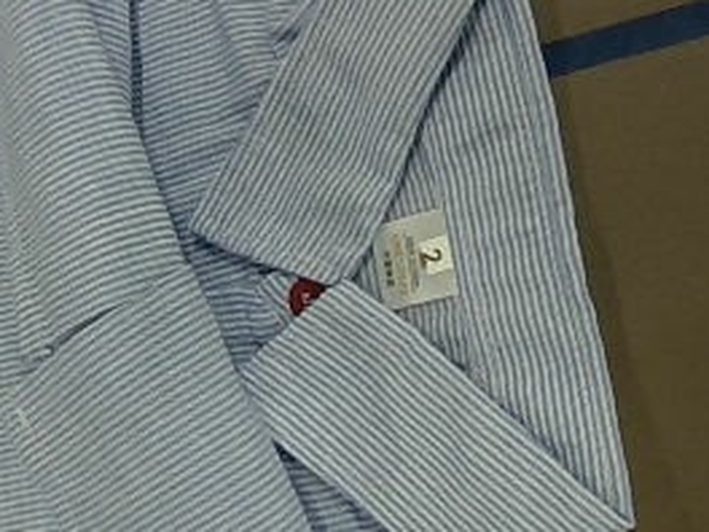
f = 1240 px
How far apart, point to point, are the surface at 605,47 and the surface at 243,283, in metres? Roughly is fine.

0.13 m

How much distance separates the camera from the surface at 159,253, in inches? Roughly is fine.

14 in

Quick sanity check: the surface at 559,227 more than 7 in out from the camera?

Yes

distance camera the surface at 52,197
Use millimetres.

374 mm

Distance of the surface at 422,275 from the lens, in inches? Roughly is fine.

14 in

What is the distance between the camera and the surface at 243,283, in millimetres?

383 mm

